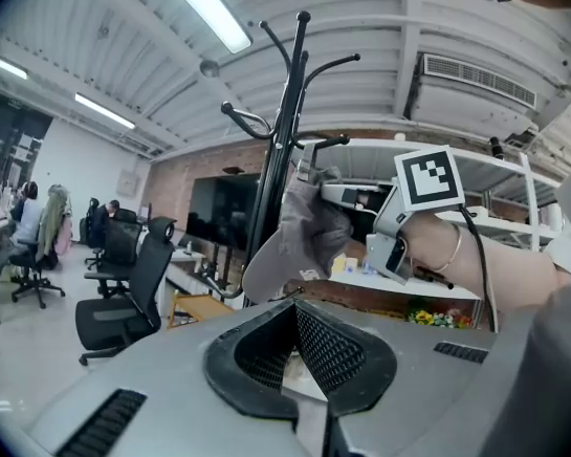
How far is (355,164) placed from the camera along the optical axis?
116.2cm

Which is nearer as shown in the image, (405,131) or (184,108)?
(405,131)

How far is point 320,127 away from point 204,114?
191.4cm

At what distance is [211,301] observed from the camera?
0.984 m

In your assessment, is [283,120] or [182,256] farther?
[182,256]

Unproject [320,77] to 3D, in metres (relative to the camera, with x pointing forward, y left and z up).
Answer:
(1.260, -0.357, 1.613)

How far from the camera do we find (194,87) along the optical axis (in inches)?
59.83

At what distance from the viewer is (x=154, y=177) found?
3277mm

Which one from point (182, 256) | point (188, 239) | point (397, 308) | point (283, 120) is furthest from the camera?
point (188, 239)

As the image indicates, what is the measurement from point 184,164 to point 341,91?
2.961 metres

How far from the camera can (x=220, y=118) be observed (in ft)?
7.187

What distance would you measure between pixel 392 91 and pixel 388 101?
144 mm

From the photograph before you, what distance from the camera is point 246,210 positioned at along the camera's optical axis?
1.411 m

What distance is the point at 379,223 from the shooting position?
0.566ft

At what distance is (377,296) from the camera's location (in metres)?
1.239

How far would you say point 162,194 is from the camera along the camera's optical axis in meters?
2.946

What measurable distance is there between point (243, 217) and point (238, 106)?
162.2cm

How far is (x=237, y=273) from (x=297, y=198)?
1733 mm

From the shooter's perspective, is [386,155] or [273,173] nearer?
[273,173]

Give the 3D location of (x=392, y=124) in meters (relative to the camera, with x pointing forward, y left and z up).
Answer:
(1.282, -1.126, 1.101)

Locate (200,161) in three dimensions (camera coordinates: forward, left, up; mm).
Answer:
(2496, 1512, 1170)

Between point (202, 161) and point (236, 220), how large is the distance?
5.877 ft

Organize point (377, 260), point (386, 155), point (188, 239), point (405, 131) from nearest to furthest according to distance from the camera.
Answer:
point (377, 260) → point (386, 155) → point (405, 131) → point (188, 239)
